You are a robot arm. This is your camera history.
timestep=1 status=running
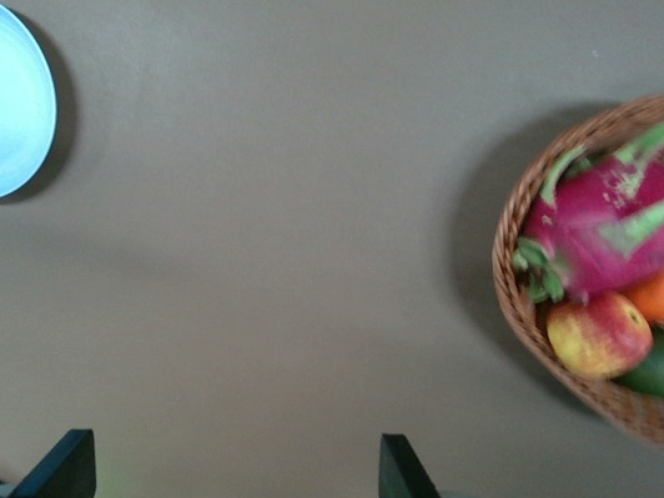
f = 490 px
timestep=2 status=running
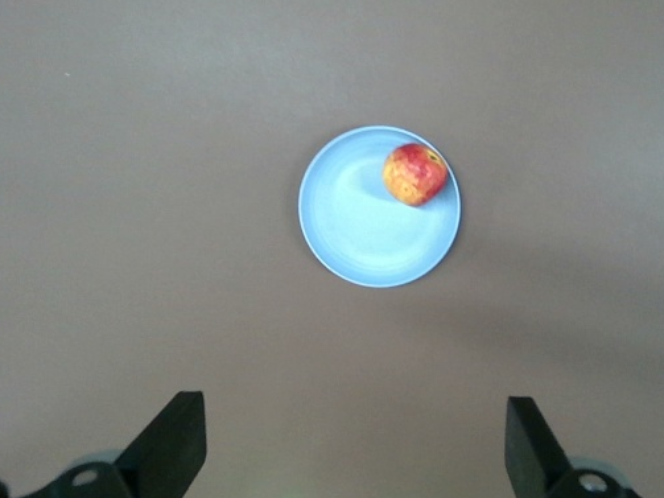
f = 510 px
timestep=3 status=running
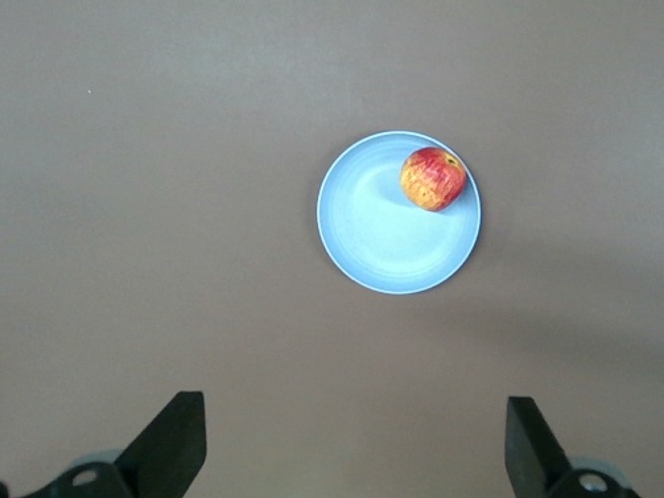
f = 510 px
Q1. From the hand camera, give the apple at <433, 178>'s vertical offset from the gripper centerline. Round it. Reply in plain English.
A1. The apple at <433, 178> is 9 centimeters up.

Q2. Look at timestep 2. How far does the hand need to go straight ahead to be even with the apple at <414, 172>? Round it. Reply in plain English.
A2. It's 42 centimeters.

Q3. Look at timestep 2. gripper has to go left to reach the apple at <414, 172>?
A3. Nope

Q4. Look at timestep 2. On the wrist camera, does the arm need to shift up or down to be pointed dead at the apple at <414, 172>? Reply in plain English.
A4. Needs to go up.

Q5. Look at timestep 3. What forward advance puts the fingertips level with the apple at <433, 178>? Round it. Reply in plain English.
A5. 41 centimeters ahead.

